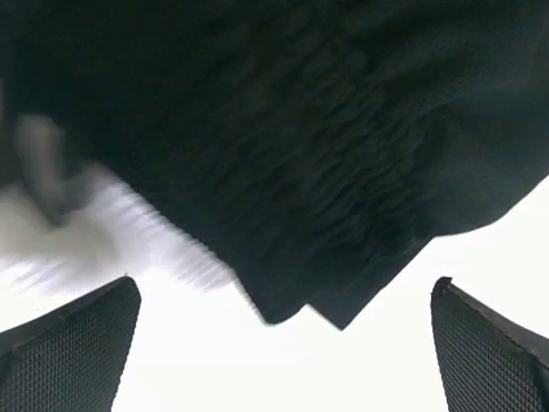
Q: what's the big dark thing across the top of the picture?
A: dark, crumpled cloth
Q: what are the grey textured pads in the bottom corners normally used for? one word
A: gripping
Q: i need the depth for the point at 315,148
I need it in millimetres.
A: 158
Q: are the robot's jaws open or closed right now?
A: open, fingers wide apart
